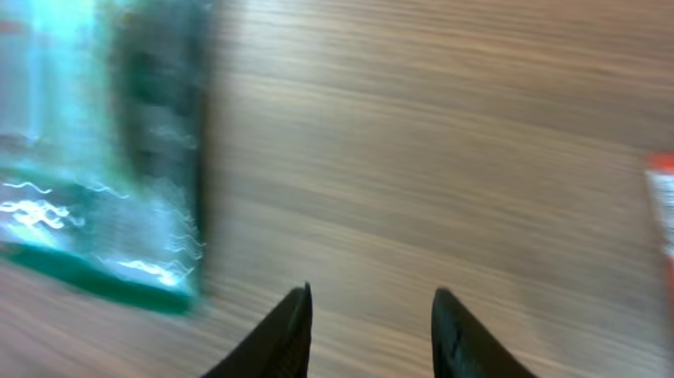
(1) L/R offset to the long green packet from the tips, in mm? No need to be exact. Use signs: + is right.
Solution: -141
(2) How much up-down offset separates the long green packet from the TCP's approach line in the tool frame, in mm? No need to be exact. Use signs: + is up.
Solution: +61
